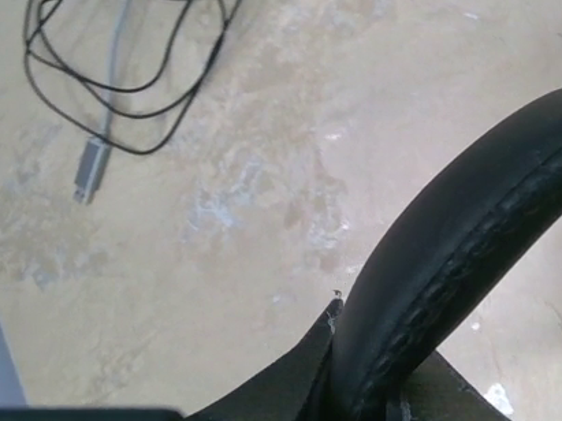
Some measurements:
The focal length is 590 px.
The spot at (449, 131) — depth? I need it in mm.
321 millimeters
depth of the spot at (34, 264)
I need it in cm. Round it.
49 centimeters
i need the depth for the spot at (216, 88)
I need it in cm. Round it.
40 centimeters
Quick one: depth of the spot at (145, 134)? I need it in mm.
433 millimeters
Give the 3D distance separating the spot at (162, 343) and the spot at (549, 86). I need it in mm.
302 millimeters
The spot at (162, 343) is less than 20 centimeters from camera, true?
no
